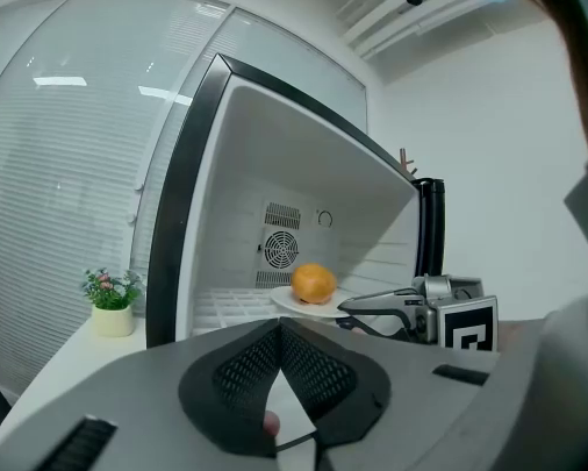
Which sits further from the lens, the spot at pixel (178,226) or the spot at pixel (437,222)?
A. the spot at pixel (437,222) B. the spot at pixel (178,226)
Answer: A.
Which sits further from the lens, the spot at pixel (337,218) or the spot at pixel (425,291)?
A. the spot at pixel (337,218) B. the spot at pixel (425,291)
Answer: A.
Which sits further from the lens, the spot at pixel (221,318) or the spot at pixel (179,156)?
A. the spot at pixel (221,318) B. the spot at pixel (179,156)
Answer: A.
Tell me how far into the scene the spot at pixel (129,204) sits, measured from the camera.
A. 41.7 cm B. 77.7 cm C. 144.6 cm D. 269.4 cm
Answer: A.
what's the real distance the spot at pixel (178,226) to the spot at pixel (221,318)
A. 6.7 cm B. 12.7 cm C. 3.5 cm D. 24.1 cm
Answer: B.
